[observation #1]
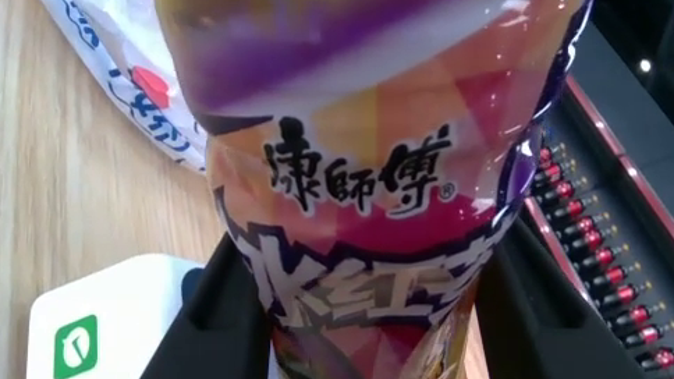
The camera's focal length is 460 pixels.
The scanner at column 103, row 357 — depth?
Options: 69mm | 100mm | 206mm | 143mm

143mm

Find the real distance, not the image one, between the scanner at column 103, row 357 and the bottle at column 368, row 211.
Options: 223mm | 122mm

122mm

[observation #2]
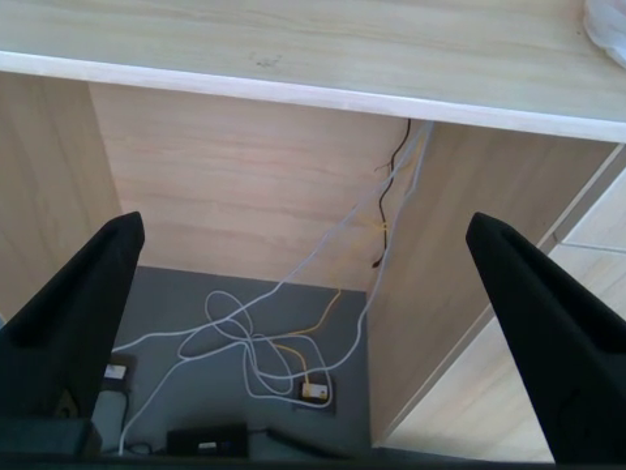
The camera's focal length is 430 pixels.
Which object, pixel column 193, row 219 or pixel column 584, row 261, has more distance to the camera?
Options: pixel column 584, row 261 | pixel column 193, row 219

pixel column 193, row 219

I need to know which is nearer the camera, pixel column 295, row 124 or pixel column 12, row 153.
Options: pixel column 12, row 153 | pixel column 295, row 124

pixel column 12, row 153

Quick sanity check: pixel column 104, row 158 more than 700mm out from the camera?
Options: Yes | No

Yes

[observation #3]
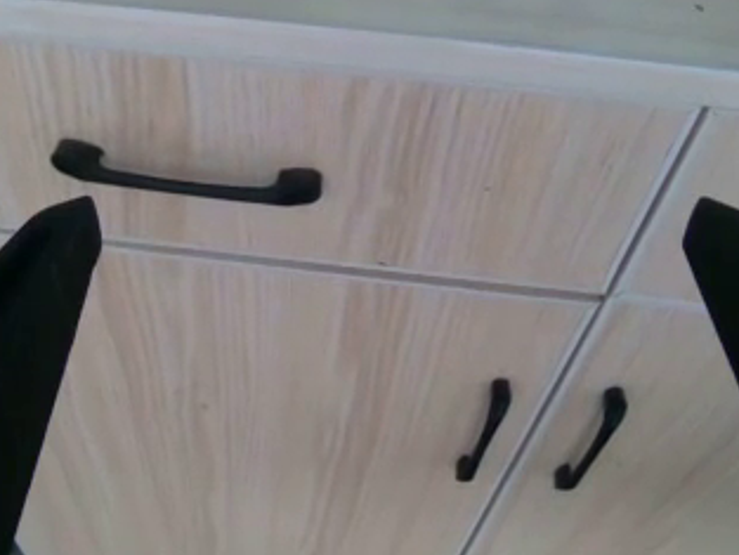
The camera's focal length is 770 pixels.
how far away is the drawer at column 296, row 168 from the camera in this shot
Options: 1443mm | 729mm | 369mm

369mm

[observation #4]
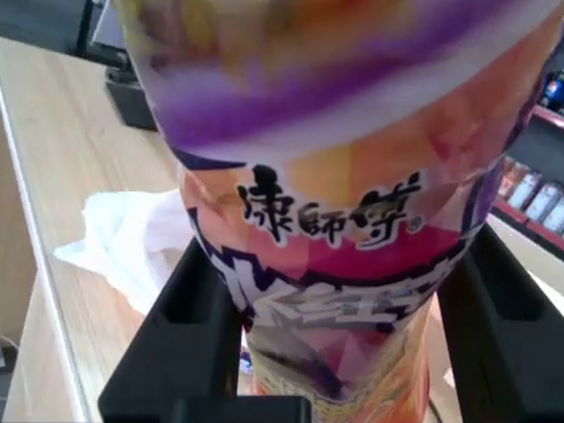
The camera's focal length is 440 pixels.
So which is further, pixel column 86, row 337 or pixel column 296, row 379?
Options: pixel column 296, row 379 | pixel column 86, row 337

pixel column 86, row 337

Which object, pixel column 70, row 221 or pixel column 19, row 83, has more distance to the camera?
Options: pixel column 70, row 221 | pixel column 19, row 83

pixel column 19, row 83

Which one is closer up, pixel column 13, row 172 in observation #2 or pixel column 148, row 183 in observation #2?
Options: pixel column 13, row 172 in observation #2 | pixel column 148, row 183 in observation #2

pixel column 13, row 172 in observation #2

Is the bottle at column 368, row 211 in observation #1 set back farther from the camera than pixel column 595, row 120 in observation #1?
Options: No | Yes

No

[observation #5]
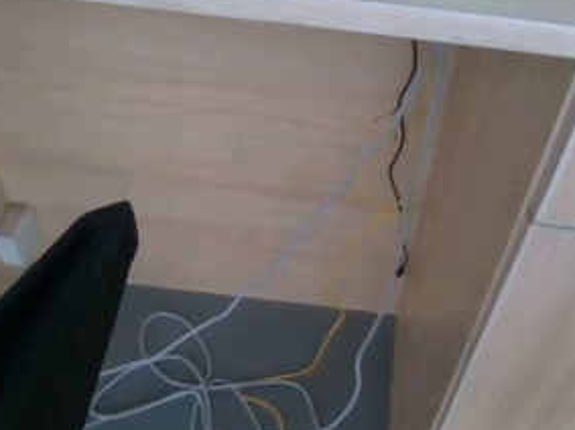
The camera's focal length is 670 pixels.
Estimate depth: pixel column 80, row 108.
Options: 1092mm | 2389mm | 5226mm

1092mm

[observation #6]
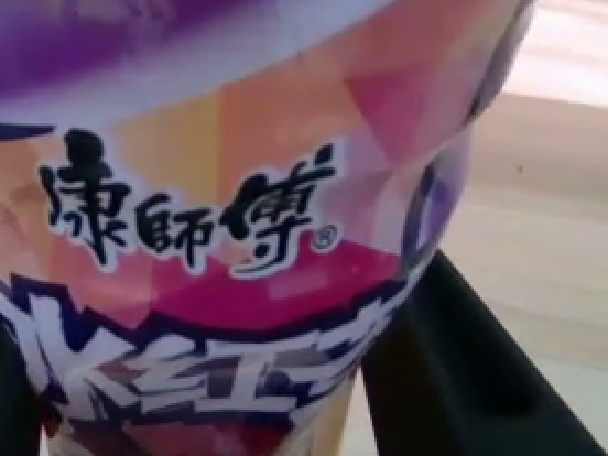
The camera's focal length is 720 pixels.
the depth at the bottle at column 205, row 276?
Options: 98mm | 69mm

69mm

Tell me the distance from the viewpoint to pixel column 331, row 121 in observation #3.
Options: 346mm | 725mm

346mm

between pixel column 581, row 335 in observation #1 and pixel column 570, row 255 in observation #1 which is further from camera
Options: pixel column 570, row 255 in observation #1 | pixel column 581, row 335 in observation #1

pixel column 570, row 255 in observation #1

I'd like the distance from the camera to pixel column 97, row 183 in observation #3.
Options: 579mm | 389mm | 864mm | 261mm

389mm

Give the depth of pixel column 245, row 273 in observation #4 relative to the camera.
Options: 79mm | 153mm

79mm

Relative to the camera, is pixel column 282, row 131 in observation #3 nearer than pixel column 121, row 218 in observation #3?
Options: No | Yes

Yes

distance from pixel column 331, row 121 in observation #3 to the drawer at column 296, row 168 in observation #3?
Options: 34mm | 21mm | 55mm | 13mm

34mm

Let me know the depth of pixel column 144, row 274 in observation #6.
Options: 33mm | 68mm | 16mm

68mm

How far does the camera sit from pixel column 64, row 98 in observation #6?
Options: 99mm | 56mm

56mm

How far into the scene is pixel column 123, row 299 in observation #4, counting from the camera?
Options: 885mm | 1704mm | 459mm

459mm

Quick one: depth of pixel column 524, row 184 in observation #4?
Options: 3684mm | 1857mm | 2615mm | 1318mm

1857mm

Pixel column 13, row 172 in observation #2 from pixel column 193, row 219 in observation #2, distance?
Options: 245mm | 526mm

526mm

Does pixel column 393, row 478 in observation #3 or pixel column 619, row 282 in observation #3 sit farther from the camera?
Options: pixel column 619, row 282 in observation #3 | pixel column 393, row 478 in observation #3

pixel column 393, row 478 in observation #3

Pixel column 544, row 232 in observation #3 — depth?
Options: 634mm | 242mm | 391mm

391mm

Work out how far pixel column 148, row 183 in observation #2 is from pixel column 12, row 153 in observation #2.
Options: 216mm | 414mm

414mm

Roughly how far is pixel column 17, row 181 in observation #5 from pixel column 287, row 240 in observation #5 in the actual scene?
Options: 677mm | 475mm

475mm

